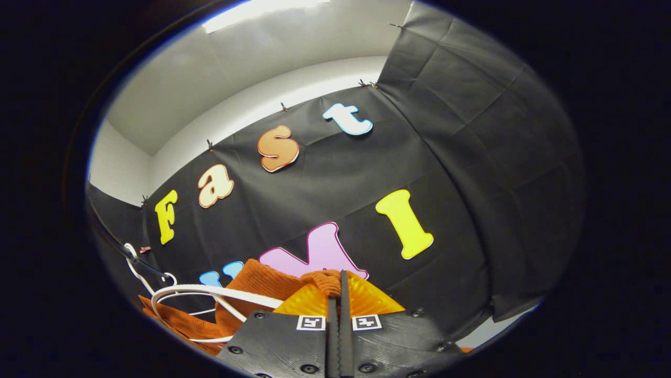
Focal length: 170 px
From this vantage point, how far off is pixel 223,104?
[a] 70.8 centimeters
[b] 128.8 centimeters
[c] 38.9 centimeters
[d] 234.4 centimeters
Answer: b
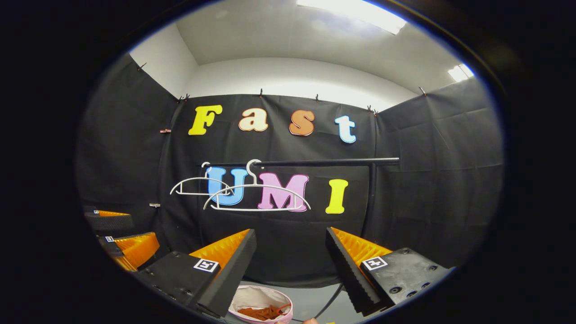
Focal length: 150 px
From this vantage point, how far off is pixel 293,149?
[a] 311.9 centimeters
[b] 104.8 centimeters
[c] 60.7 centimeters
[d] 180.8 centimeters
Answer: b
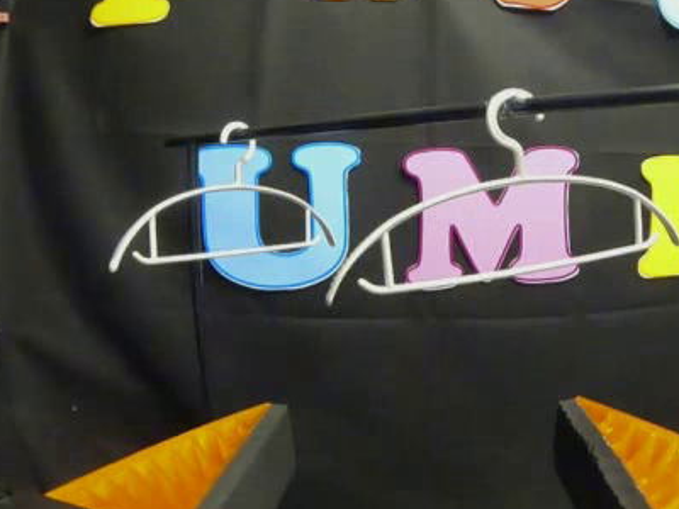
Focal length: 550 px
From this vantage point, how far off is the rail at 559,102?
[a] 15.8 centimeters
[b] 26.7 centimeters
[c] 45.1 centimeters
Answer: c
